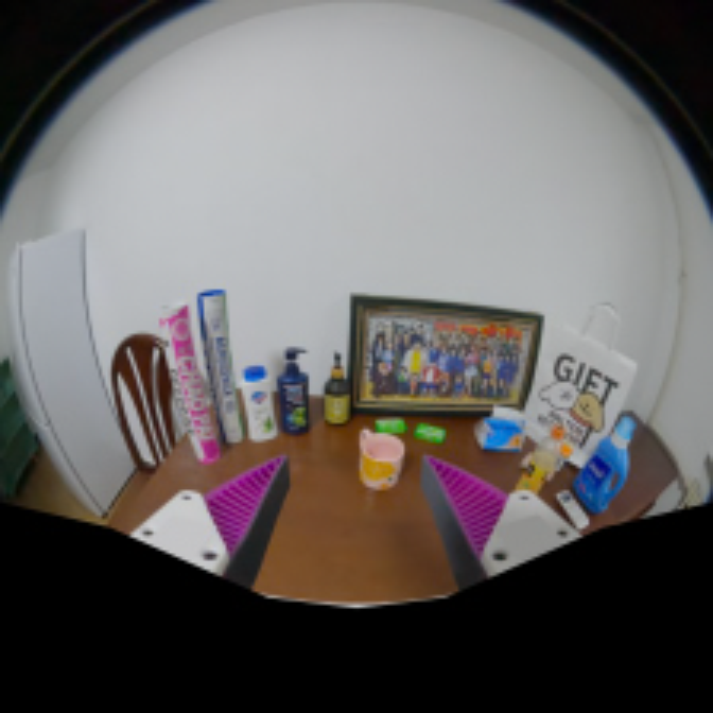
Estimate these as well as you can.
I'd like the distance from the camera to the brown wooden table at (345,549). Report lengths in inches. 16.7
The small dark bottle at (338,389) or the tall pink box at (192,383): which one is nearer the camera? tall pink box
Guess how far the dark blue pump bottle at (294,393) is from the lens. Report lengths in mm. 684
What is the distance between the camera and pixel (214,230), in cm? 74.6
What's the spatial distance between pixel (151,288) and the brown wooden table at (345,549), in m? 1.045
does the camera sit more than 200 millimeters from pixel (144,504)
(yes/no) yes
